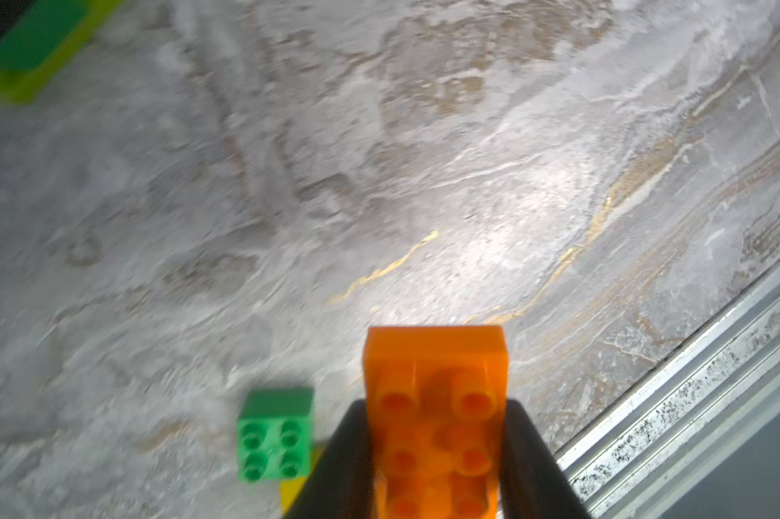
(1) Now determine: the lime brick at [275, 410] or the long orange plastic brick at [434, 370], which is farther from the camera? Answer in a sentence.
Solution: Given the lime brick at [275, 410] and the long orange plastic brick at [434, 370], the farther one from the lens is the lime brick.
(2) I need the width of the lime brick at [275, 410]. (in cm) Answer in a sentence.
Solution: The real-world width of the lime brick at [275, 410] is close to 3.3 centimetres.
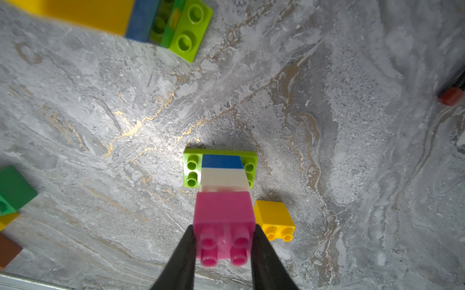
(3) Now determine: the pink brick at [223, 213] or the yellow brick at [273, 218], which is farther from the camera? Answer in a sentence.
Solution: Given the pink brick at [223, 213] and the yellow brick at [273, 218], the farther one from the lens is the yellow brick.
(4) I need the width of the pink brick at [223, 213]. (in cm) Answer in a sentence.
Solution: The real-world width of the pink brick at [223, 213] is close to 3.1 centimetres.
